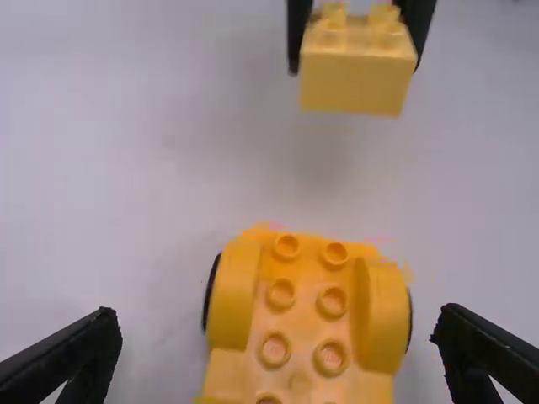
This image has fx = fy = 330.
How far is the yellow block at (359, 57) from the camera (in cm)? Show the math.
Actual size ≈ 3.2 cm
Edge pixels: (300, 53), (415, 62)
Apparent size = √((415 − 300)² + (62 − 53)²) = 115 px
Depth = focal length × actual size / apparent size = 330 × 3.2 / 115 = 9.2 cm
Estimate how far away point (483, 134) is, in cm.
19.5
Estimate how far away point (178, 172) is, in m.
0.158
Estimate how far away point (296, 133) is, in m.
0.182
